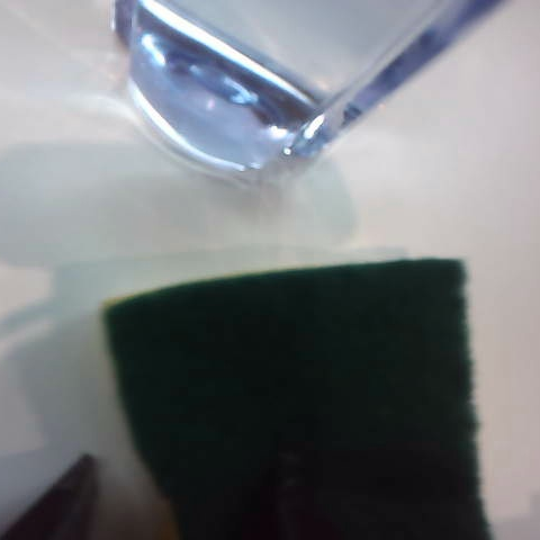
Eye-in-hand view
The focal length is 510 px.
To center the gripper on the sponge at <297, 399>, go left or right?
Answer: right
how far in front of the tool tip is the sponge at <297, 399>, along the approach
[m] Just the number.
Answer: 0.020
